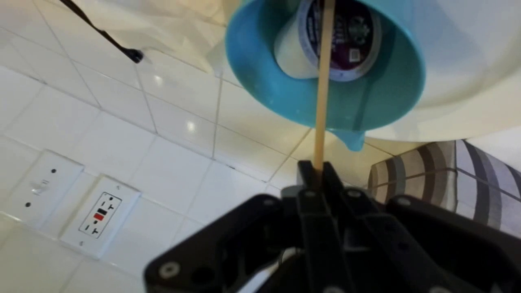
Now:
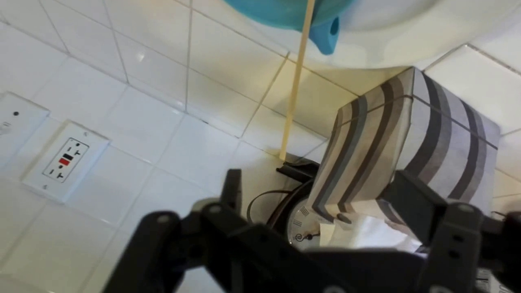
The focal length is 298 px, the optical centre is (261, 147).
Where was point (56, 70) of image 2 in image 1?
[89, 125]
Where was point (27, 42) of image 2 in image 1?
[63, 100]
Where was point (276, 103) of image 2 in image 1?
[305, 157]
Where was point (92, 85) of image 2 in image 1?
[123, 137]
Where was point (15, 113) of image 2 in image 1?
[53, 170]
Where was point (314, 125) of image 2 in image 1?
[346, 176]
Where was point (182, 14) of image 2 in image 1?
[212, 83]
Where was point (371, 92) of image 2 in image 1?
[408, 155]
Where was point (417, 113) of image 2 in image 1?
[462, 188]
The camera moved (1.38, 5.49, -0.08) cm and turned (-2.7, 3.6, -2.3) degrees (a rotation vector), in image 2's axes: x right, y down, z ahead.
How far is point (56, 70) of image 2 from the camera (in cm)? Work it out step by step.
Match in image 1: (89, 125)
Lens distortion: small
Corrected for the turn = (89, 125) rotated by (2.7, -3.6, 2.3) degrees = (63, 102)
Disparity in y = 102 - 70 = 32 px
Pixels from centre = 102 - 147 = -45 px
Depth = (focal length · move down - pixels from centre · move ahead) / disparity = (298 · 5.49 - (-45) · (-0.08)) / 32 = (1636.02 - 3.6) / 32 = 1632.42 / 32 = 51.0 cm
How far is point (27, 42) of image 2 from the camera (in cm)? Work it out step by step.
Match in image 1: (63, 100)
Lens distortion: small
Corrected for the turn = (63, 100) rotated by (2.7, -3.6, 2.3) degrees = (35, 74)
Disparity in y = 74 - 42 = 32 px
Pixels from centre = 74 - 147 = -73 px
Depth = (focal length · move down - pixels from centre · move ahead) / disparity = (298 · 5.49 - (-73) · (-0.08)) / 32 = (1636.02 - 5.84) / 32 = 1630.18 / 32 = 50.9 cm
